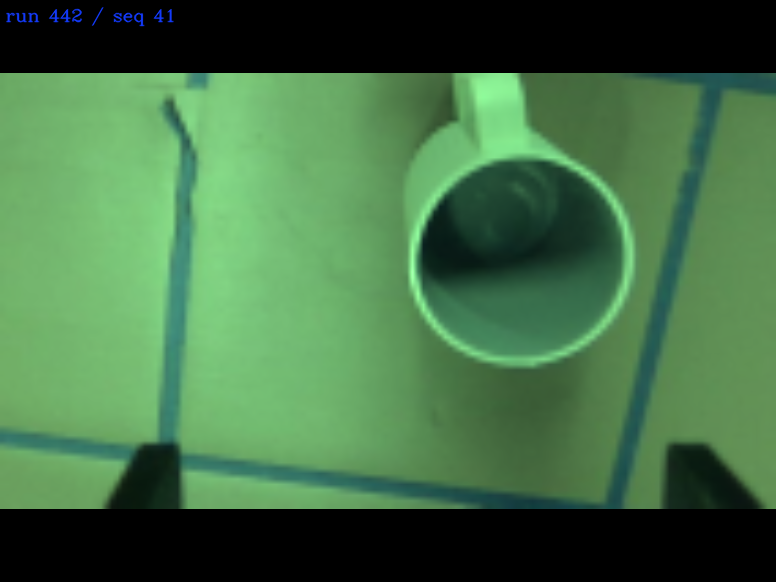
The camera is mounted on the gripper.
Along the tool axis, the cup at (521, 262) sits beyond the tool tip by 9 in.
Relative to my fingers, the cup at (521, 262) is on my right.
